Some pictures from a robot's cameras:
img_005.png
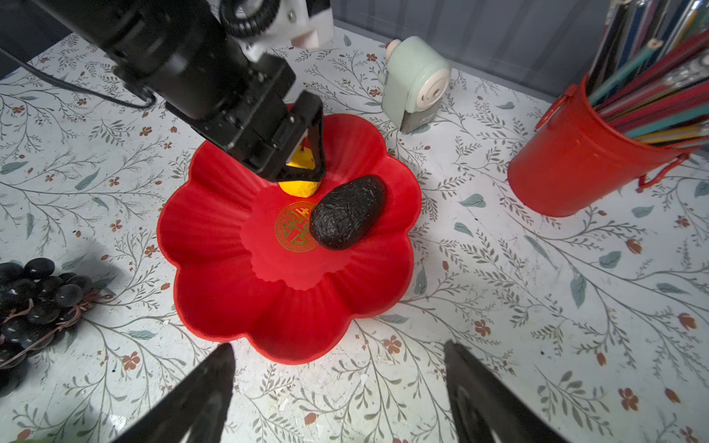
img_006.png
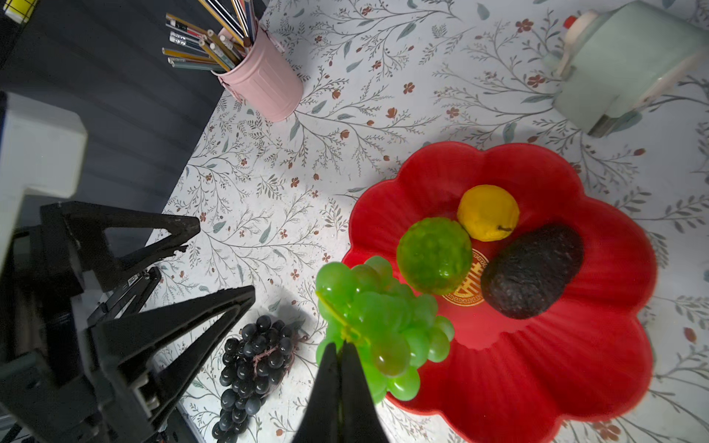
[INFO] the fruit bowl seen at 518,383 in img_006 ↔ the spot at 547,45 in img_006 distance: 34.2 centimeters
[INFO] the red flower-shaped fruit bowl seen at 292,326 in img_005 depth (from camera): 22.5 centimeters
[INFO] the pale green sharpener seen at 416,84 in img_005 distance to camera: 27.6 centimeters
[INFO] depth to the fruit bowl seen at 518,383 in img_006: 21.6 centimeters
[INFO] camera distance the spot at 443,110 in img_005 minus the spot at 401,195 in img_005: 9.6 centimeters
